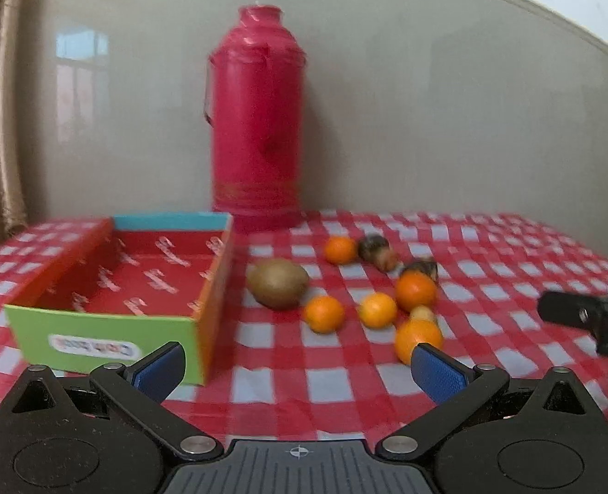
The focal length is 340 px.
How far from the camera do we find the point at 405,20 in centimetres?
56.8

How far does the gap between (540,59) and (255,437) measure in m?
0.940

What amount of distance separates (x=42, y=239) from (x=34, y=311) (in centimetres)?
40.1

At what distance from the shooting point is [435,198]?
702mm

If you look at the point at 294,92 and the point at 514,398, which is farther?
the point at 294,92

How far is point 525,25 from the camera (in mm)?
570

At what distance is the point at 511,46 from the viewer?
591mm

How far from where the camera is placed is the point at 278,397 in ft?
0.732

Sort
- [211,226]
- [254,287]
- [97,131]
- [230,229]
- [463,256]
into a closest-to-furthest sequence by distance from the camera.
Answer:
[254,287] < [230,229] < [211,226] < [463,256] < [97,131]

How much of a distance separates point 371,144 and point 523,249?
351 millimetres

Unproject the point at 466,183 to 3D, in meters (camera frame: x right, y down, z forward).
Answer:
(0.361, -0.144, 0.696)

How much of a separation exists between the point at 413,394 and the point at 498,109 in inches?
27.21

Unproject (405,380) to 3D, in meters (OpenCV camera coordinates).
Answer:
(0.078, 0.101, 0.241)

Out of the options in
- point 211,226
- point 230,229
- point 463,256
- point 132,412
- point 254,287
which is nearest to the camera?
point 132,412

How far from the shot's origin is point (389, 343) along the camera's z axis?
0.285m

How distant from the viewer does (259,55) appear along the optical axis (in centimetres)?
43.3

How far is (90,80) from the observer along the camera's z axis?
0.550 meters

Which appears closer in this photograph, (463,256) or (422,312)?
(422,312)

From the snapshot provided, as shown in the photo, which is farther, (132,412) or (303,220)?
(303,220)

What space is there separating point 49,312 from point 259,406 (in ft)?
0.540

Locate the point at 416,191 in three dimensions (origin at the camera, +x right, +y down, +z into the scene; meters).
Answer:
(0.236, -0.117, 0.692)

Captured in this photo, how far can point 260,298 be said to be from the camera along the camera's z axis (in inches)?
12.92

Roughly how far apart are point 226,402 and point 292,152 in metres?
0.398
